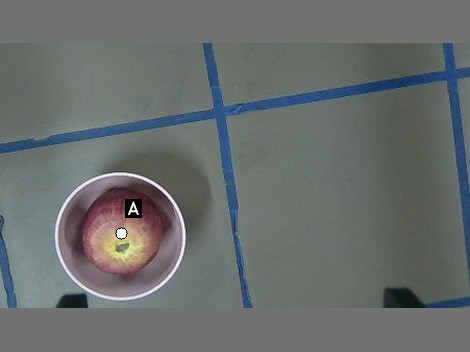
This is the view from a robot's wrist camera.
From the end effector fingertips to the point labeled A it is 288 mm.
